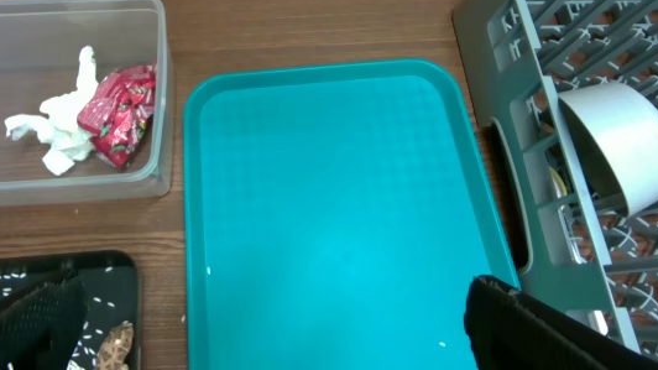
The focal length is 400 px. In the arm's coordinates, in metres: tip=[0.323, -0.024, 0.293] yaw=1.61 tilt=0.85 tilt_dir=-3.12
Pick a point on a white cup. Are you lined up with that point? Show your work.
White cup: pixel (620, 130)
Spot straight below the gripper: (266, 307)
Offset right in the image: about 0.264 m
Offset up in the image: about 0.125 m
Image right, in the arm's axes = (cos(yaw), sin(yaw)) = (cos(1.61), sin(1.61)) = (-0.039, 0.999)
Image up, in the arm's axes = (-sin(yaw), cos(yaw)) = (-0.999, -0.039)
Move = offset right * image right + offset up * image up = 0.264 * (-0.039, 0.999) + 0.125 * (-0.999, -0.039) = (-0.135, 0.259) m
Goal = tip + move = (0.323, -0.024) + (-0.135, 0.259) = (0.188, 0.235) m
Distance to move = sqrt((-0.135)^2 + 0.259^2) = 0.292 m
Lined up (within 0.02 m)? 0.292 >= 0.02, so no
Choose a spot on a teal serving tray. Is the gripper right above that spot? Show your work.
Teal serving tray: pixel (345, 235)
Spot straight below the gripper: (266, 307)
Offset right in the image: about 0.077 m
Offset up in the image: about 0.067 m
Image right, in the arm's axes = (cos(yaw), sin(yaw)) = (cos(1.61), sin(1.61)) = (-0.039, 0.999)
Image up, in the arm's axes = (-sin(yaw), cos(yaw)) = (-0.999, -0.039)
Move = offset right * image right + offset up * image up = 0.077 * (-0.039, 0.999) + 0.067 * (-0.999, -0.039) = (-0.070, 0.074) m
Goal = tip + move = (0.323, -0.024) + (-0.070, 0.074) = (0.253, 0.050) m
Distance to move = sqrt((-0.070)^2 + 0.074^2) = 0.102 m
Lined up (within 0.02 m)? 0.102 >= 0.02, so no
